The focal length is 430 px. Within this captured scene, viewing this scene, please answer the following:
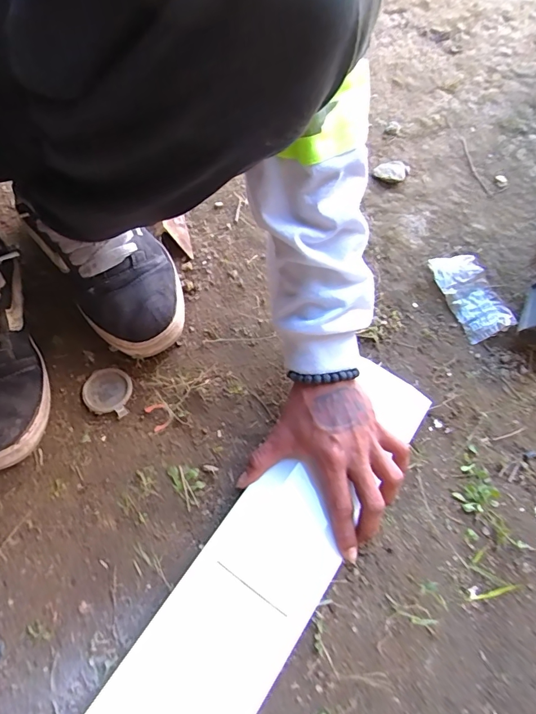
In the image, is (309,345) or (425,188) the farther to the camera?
(425,188)

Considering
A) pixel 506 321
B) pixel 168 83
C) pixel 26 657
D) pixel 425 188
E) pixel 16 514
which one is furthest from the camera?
pixel 425 188

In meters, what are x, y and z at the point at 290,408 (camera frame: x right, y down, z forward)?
(0.020, 0.046, 0.384)

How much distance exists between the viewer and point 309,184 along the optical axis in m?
0.311

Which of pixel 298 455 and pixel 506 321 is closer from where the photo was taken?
pixel 298 455

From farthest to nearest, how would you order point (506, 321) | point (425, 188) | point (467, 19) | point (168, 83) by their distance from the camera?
point (467, 19)
point (425, 188)
point (506, 321)
point (168, 83)

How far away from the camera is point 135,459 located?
0.407 meters

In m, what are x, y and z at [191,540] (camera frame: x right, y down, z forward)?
(-0.067, 0.162, 0.381)

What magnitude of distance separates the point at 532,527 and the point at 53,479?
439 mm

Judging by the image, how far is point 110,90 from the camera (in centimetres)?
17.1

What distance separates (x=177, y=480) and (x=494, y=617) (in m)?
0.295

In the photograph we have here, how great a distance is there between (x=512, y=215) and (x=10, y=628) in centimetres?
67.5

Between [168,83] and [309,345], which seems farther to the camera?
[309,345]

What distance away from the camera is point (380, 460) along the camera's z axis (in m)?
0.365

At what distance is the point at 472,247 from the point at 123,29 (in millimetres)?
472

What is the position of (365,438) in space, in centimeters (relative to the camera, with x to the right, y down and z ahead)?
(8.3, 7.0, 37.0)

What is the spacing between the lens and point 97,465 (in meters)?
0.404

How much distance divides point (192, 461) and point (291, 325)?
16.0cm

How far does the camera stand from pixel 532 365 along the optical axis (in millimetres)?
469

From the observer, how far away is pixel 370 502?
1.135 ft

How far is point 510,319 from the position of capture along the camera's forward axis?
0.472 m

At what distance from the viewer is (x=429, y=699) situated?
0.332m
